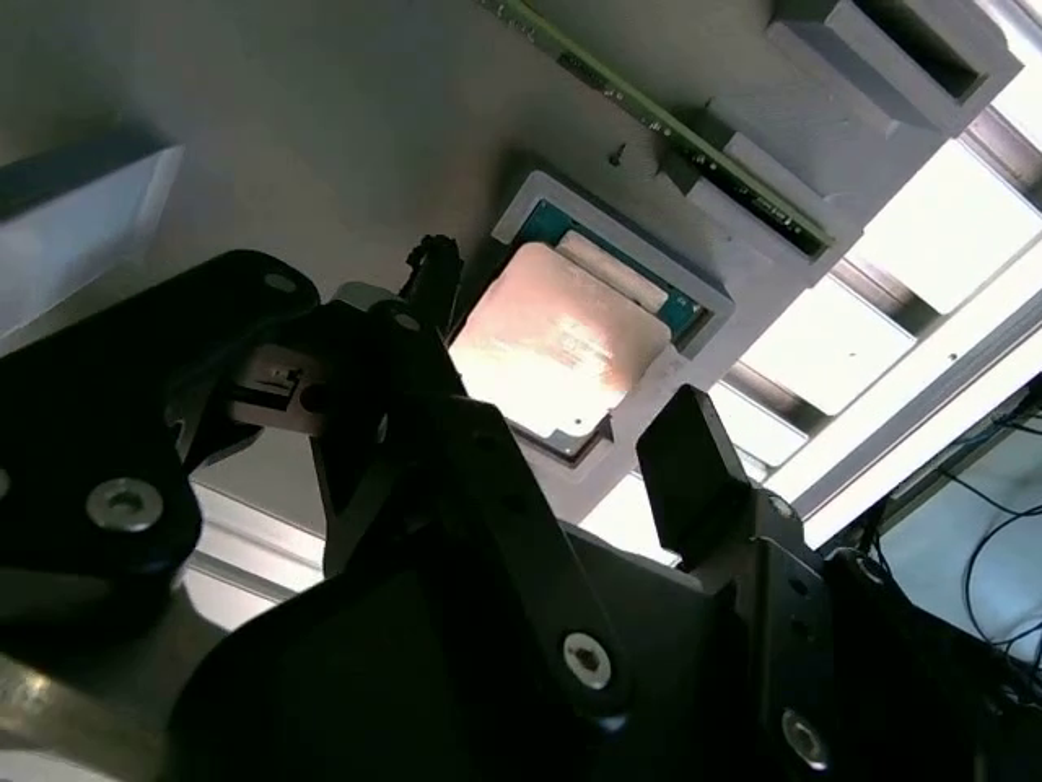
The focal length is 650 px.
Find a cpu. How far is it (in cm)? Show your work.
Position in the image: (554, 346)
Edges: (481, 301), (624, 396)
Size in pixels = sqrt((624 - 481)**2 + (396 - 301)**2) = 172 px
True size ~ 4.2 cm
Distance = focal length * true size / size in pixels = 650 * 4.2 / 172 = 15.9 cm
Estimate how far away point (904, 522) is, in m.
1.151
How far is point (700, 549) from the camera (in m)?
0.126
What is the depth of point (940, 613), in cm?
130.1
